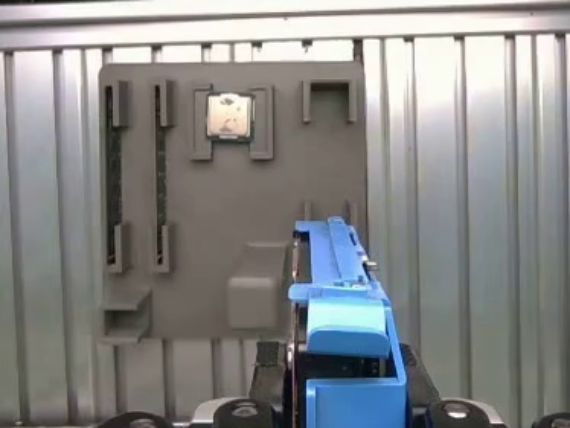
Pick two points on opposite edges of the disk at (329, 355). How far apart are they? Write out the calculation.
Real size ≈ 2.7 cm
Edge pixels: (285, 355), (401, 355)
Apparent size = 401 − 285 = 116 px
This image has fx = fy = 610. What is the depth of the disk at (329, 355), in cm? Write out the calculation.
Distance from the camera = focal length × real size ÷ apparent size = 610 × 2.7 ÷ 116 = 14.2 cm
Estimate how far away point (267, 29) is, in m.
0.477
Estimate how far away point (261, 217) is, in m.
0.473
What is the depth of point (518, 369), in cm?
48.1
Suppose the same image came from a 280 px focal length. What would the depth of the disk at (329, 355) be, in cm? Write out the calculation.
Distance from the camera = focal length × real size ÷ apparent size = 280 × 2.7 ÷ 116 = 6.5 cm
